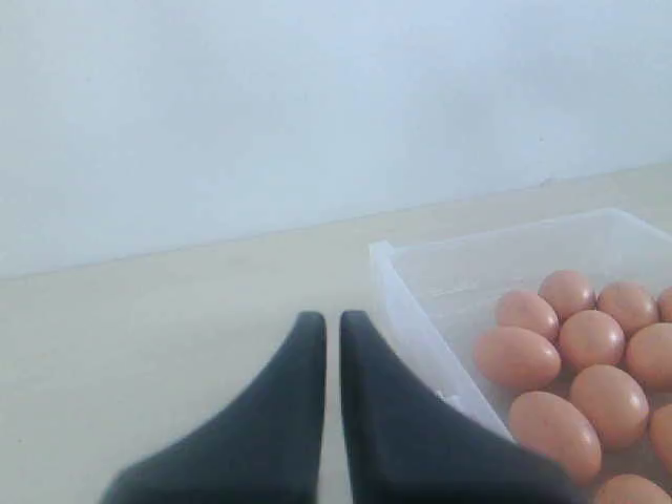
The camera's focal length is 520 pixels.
What side-to-side motion aligns the claw with the brown eggs?

11.6 cm to the right

